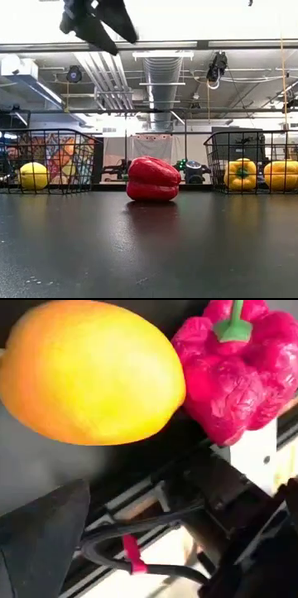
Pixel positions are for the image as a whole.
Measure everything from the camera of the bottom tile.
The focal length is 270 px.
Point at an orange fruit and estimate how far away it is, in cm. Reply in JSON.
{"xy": [89, 373], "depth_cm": 10.3}
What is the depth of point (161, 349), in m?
0.119
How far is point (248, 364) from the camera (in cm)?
14.2
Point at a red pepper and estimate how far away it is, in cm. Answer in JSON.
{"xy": [241, 361], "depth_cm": 14.2}
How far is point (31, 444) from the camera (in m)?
0.156
